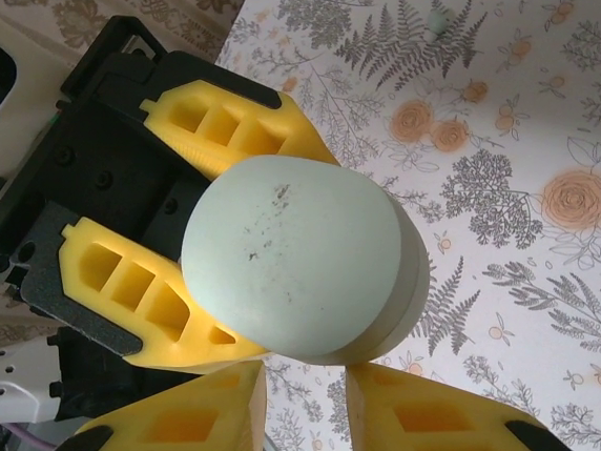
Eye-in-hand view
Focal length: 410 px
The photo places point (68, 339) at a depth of 0.378m.
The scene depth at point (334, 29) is 0.451m.
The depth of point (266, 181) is 0.090m.
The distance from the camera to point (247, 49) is 0.553m.
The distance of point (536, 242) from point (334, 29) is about 0.311m.
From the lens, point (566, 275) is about 0.264m away.
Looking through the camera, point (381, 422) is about 0.064m away.
